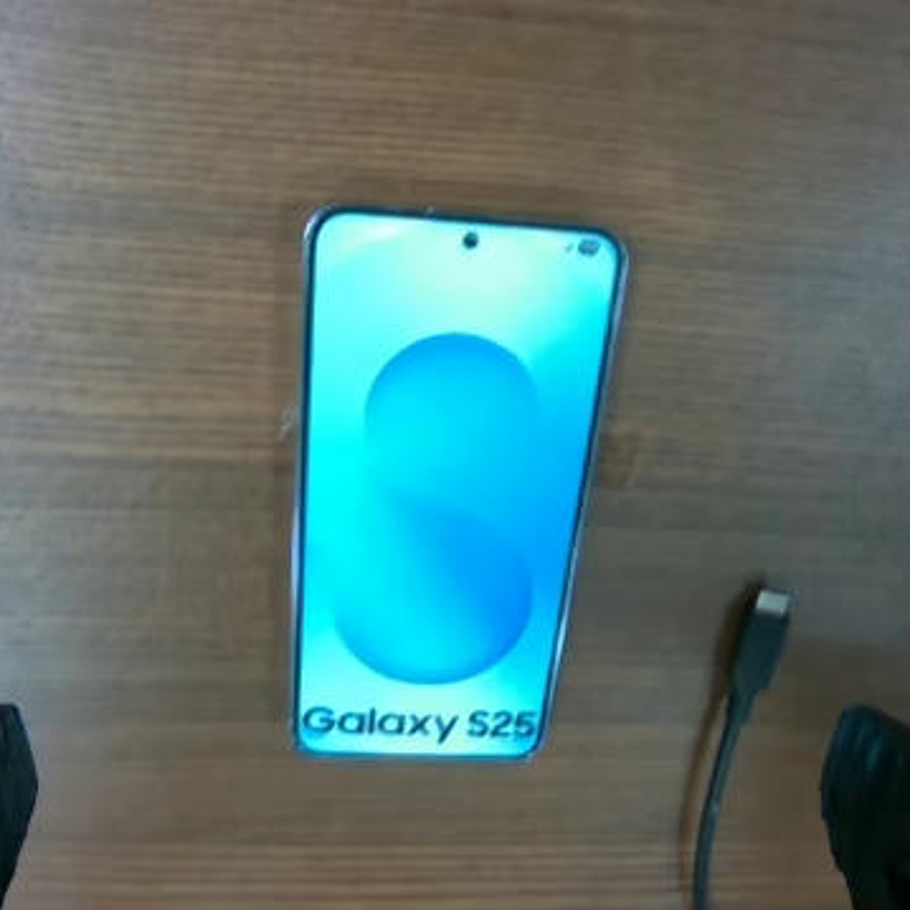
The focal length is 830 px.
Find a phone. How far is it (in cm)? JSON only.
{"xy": [462, 305], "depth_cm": 18.3}
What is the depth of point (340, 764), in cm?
23.6
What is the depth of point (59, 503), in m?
0.198
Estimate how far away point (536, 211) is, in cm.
18.5
